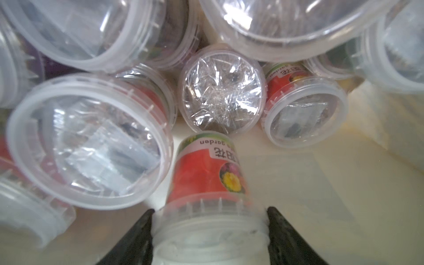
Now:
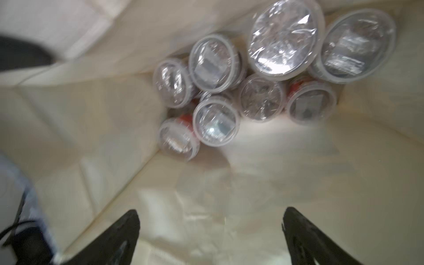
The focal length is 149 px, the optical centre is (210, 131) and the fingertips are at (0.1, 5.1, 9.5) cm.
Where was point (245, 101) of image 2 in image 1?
[194, 99]
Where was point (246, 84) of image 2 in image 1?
[196, 64]
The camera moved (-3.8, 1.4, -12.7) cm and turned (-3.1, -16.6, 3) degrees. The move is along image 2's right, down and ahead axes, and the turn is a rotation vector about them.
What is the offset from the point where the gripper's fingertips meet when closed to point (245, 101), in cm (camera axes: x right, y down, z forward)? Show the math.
Same point in image 1: (194, 99)
Lens distortion: small, but non-square pixels can throw off triangulation
Depth by eye ≈ 26.0 cm
Right of the camera ≈ 6.2 cm
Down from the camera ≈ -5.0 cm
From the fingertips = (right, down, depth) − fingertips = (6.2, -5.0, 26.0) − (0.1, 5.1, 9.5) = (6.1, -10.1, 16.5) cm
If I closed now, would that point be between the fingertips? no
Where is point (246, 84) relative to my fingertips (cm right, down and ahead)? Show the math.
Same point in image 1: (196, 64)
Lens distortion: small
Corrected for the turn = (196, 64) rotated by (3.1, 16.6, -3) degrees = (236, 53)
Disparity in y = 53 − 84 = -31 px
Pixels from centre = 53 − 131 = -78 px
Depth = (focal length × move down − pixels from centre × move ahead) / disparity = (149 × 1.4 − (-78) × (-12.7)) / (-31) = (208.6 − 990.6) / (-31) = -782 / (-31) = 25.2 cm
Right of the camera ≈ 6.0 cm
Down from the camera ≈ -7.5 cm
From the fingertips = (right, down, depth) − fingertips = (6.0, -7.5, 25.2) − (0.1, 5.1, 9.5) = (5.9, -12.6, 15.7) cm
If I closed now, would that point be between the fingertips? no
